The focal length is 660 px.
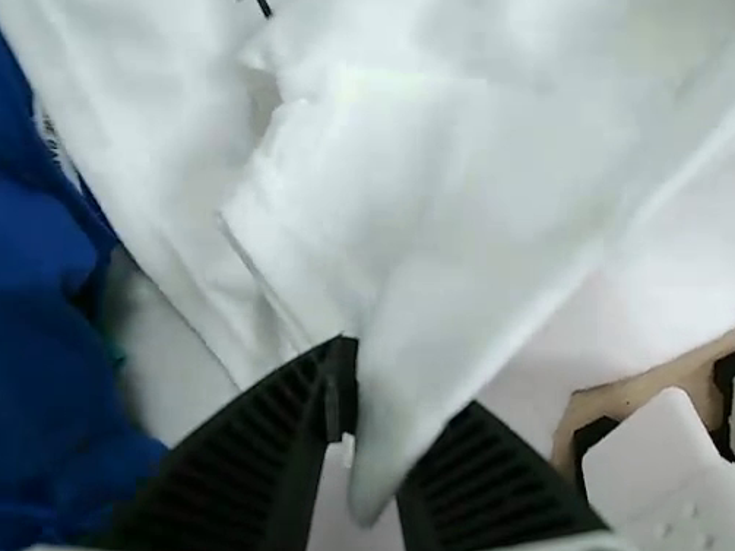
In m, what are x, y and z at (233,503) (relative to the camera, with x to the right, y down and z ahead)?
(-0.018, 0.031, 0.091)

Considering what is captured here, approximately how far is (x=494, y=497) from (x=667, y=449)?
111 millimetres

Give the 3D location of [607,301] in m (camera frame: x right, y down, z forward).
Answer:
(0.082, 0.009, 0.224)

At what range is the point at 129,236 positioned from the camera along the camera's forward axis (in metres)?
0.230

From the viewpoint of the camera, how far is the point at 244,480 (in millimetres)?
95

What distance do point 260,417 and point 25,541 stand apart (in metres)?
0.206

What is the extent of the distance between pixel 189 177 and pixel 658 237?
16.3 cm

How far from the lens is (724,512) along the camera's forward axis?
14.3 cm

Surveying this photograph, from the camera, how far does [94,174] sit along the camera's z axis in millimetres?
222

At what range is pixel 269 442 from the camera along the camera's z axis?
0.103 m

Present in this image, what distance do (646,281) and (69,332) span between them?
0.620 feet

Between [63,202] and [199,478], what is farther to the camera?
[63,202]

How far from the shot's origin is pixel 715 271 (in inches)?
8.41

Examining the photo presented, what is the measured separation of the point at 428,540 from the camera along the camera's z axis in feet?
0.285

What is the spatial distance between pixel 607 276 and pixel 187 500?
0.171 metres

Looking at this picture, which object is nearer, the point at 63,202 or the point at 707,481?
the point at 707,481

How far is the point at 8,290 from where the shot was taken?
20.1 cm

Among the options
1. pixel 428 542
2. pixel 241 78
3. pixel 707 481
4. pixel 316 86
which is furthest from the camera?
pixel 241 78

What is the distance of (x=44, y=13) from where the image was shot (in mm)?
213

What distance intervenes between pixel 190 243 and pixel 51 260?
5.3 cm

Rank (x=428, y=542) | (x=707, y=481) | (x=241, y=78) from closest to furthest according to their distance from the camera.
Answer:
(x=428, y=542) → (x=707, y=481) → (x=241, y=78)

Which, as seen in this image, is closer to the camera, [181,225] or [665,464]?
[665,464]

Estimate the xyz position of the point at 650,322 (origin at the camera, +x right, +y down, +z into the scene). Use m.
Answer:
(0.097, 0.016, 0.223)
